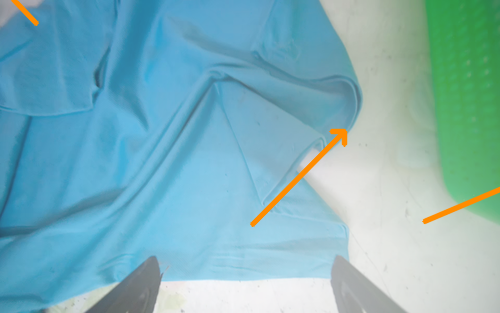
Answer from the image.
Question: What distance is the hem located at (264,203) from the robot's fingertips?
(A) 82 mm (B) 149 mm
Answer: A

